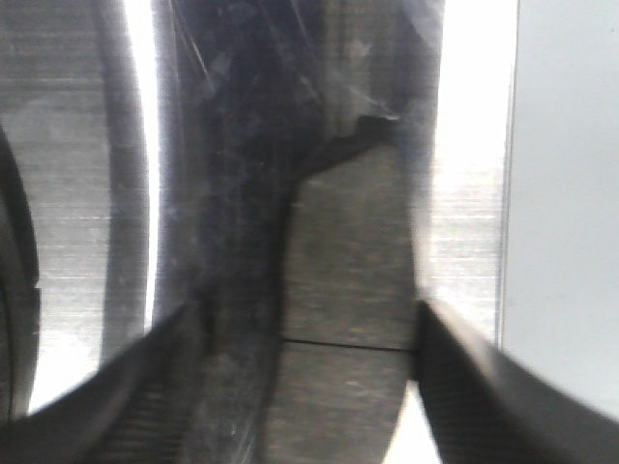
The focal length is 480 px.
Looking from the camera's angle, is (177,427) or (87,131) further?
(87,131)

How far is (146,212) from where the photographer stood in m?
0.13

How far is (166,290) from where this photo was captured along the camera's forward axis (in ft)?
0.44

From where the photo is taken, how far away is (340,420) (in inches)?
4.68

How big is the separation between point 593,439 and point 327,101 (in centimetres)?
9.4

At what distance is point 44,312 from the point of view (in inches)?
5.18

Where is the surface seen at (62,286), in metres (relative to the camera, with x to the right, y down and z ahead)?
(-0.067, 0.019, 0.130)

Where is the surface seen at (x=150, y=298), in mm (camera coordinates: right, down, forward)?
(-44, 22, 132)

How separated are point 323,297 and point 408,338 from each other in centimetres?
2.6

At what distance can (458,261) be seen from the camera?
14.1 centimetres

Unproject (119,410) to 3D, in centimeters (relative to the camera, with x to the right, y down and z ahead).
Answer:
(-2.8, 2.8, 7.1)

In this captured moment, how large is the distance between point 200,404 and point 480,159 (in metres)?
0.10

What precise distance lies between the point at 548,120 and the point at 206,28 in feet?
0.32

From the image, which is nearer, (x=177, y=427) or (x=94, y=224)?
(x=177, y=427)

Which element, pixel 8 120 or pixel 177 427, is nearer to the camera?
pixel 177 427

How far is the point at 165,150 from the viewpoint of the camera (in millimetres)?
127

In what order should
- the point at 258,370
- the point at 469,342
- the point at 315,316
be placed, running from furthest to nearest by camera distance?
the point at 258,370 > the point at 315,316 > the point at 469,342

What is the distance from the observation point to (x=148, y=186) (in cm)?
12.8

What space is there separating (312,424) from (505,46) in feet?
0.35

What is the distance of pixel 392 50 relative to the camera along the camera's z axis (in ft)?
0.40

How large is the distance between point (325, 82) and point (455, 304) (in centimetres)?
6.9

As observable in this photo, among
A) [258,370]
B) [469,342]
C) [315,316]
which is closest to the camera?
[469,342]

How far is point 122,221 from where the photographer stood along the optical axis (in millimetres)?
129
